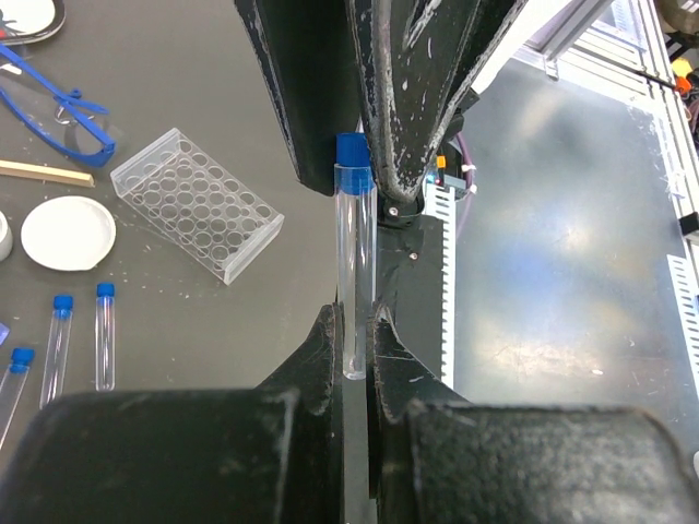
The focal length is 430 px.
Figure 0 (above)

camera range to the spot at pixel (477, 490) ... 3.0cm.
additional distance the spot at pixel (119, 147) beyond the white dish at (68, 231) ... 5.7cm.
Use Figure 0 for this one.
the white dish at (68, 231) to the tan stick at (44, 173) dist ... 6.3cm.
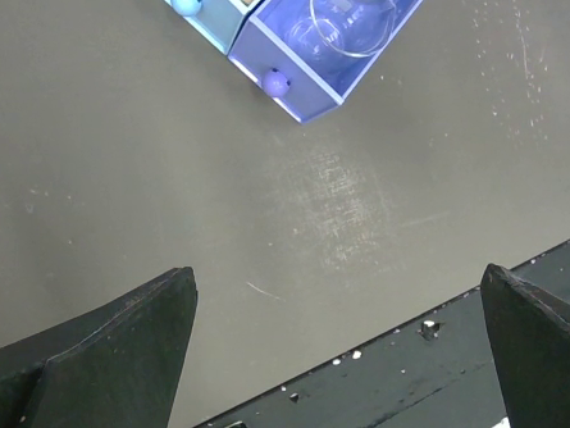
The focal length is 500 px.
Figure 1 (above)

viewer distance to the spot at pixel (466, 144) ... 41.6cm.
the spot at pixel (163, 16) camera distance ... 35.4cm.
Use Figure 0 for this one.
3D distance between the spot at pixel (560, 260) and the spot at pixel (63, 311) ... 53.2cm.
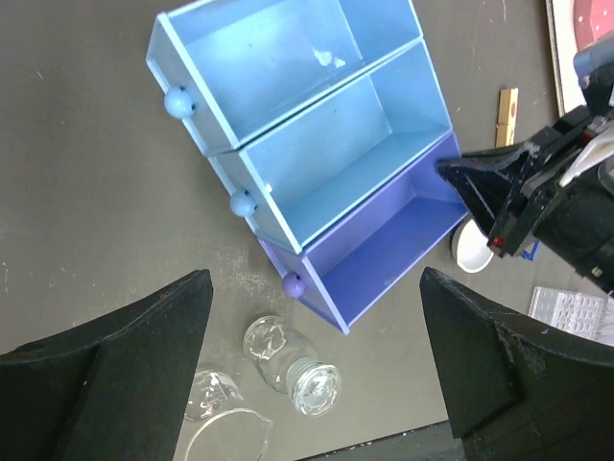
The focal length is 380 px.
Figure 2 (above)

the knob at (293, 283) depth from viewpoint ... 27.2cm.
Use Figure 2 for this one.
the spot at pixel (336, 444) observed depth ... 38.8cm.
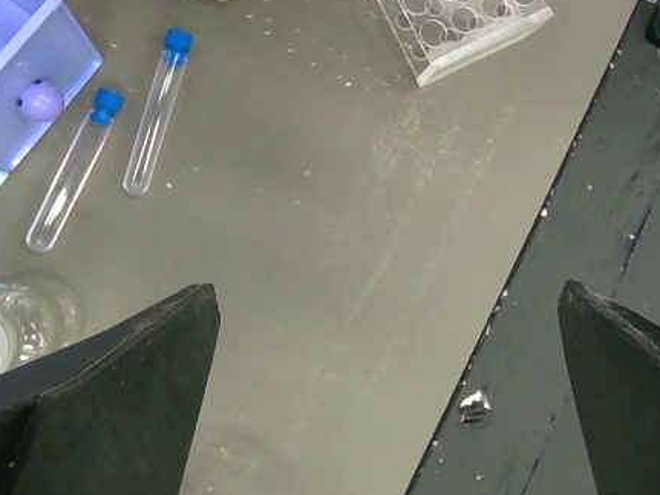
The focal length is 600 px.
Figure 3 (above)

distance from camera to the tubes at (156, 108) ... 32.2cm.
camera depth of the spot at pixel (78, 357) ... 10.1cm.
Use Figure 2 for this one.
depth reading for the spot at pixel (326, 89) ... 24.5cm.
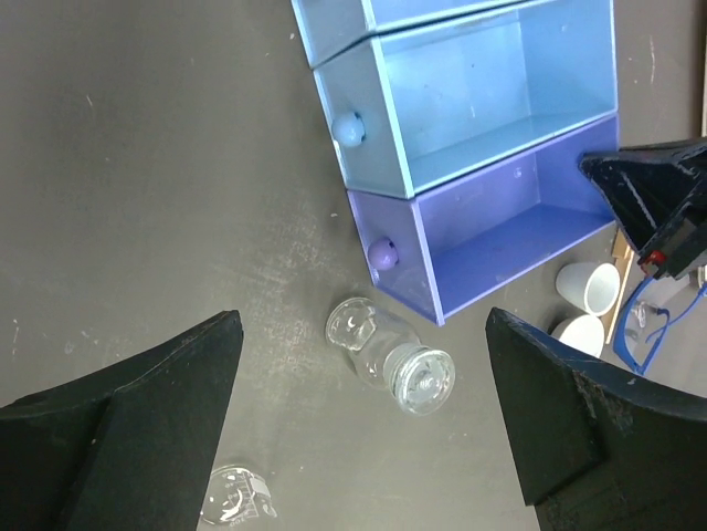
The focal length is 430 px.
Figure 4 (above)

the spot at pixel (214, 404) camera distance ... 12.3cm.
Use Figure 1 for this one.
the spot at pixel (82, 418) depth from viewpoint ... 8.9cm.
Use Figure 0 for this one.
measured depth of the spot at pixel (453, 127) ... 39.9cm.
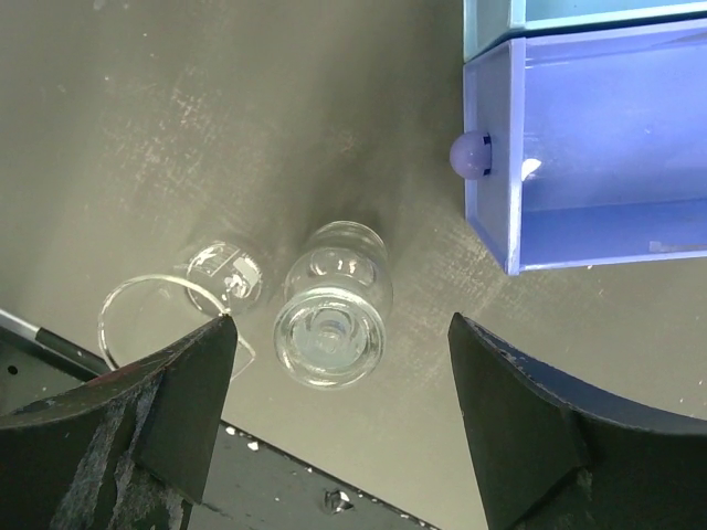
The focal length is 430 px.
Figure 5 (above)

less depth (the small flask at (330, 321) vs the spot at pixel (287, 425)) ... The small flask at (330, 321).
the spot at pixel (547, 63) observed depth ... 19.1cm.
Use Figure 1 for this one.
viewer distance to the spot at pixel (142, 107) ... 34.9cm.
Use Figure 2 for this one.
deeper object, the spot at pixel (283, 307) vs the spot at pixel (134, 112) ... The spot at pixel (283, 307).
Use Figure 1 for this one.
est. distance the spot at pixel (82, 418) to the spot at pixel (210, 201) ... 27.4cm.
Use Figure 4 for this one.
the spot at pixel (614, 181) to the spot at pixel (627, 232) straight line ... 3.4cm.
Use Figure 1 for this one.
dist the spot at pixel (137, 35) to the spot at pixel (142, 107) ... 4.9cm.
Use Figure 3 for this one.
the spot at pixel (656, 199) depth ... 35.1cm.
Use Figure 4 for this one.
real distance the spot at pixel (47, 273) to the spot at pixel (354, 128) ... 17.4cm.
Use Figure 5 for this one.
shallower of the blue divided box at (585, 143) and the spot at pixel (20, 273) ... The blue divided box at (585, 143).
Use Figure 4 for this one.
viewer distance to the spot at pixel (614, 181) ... 28.3cm.
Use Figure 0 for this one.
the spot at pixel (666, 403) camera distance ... 50.1cm.
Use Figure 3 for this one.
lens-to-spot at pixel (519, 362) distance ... 34.3cm.
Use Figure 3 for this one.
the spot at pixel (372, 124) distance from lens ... 33.4cm.
